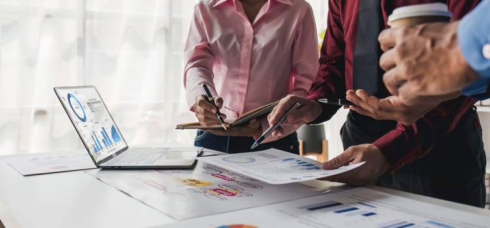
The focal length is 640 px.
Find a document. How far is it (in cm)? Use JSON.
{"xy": [199, 191], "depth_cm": 113.7}
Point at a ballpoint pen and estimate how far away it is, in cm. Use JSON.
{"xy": [275, 126], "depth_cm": 131.0}
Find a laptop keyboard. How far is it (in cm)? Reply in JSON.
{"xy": [138, 157], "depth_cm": 142.4}
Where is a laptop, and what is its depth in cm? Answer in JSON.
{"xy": [111, 135], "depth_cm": 146.9}
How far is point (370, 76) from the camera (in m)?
1.37
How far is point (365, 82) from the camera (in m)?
1.38
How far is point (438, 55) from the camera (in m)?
0.88
